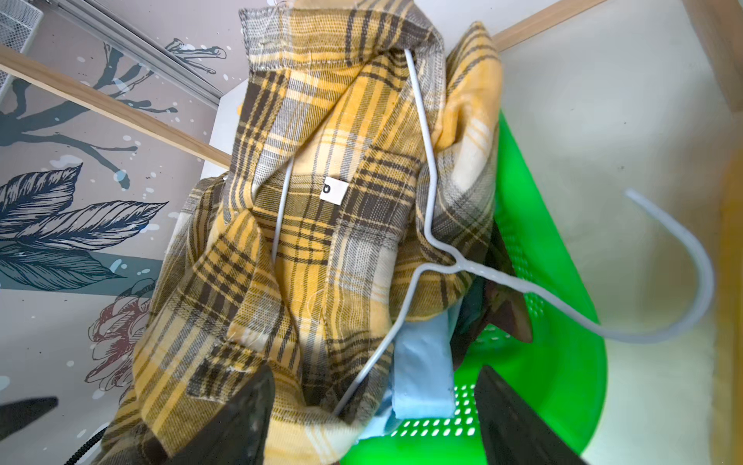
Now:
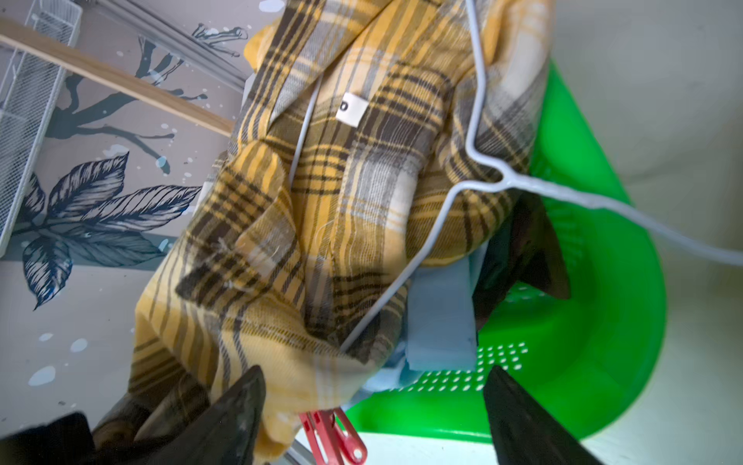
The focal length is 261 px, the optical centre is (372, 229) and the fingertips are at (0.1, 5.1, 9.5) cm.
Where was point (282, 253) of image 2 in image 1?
[271, 324]
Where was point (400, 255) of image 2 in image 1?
[384, 321]
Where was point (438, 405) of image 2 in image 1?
[419, 450]
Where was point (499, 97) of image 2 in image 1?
[450, 188]
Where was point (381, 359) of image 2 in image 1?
[366, 418]
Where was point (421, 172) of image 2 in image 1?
[400, 242]
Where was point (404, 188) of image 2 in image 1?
[385, 263]
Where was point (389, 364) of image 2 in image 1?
[378, 413]
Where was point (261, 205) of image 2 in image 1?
[250, 272]
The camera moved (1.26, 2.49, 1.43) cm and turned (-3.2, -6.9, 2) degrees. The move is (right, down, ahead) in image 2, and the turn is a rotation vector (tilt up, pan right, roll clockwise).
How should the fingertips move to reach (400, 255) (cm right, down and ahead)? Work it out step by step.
In image 1: (384, 321)
Lens distortion: small, but non-square pixels can throw off triangulation
Depth by eye ≈ 14.1 cm
Right of the camera = (x - centre x) · depth / focal length = (400 - 372) · 14.1 / 261 = 1.5 cm
Down from the camera = (y - centre y) · depth / focal length = (255 - 229) · 14.1 / 261 = 1.4 cm
From the fingertips = (right, down, depth) - fingertips = (1.5, 1.4, 14.1) - (0.1, 5.1, 9.5) = (1.4, -3.7, 4.6) cm
Is that point where the fingertips would close? no
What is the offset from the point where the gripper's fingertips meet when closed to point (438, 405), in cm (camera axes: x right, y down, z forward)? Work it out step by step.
In image 1: (419, 450)
Lens distortion: small, but non-square pixels can throw off triangulation
Depth by eye ≈ 13.3 cm
Right of the camera ≈ 3.4 cm
Down from the camera ≈ 8.3 cm
From the fingertips = (right, down, depth) - fingertips = (3.4, 8.3, 13.3) - (0.1, 5.1, 9.5) = (3.3, 3.2, 3.8) cm
Is that point where the fingertips would close? no
